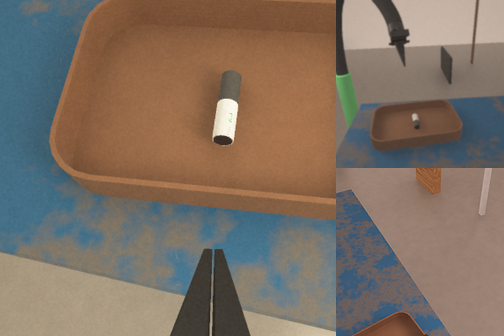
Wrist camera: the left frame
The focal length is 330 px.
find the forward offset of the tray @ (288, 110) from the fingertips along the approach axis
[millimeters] The gripper's remaining advance to be level with the tray @ (288, 110) is 221 millimeters.
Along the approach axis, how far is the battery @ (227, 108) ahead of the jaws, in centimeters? Along the tool axis, the battery @ (227, 108) sits beyond the tool tip by 20.4 centimeters.
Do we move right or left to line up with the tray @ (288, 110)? The tray @ (288, 110) is positioned to the gripper's right.
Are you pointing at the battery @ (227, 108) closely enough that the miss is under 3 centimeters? yes
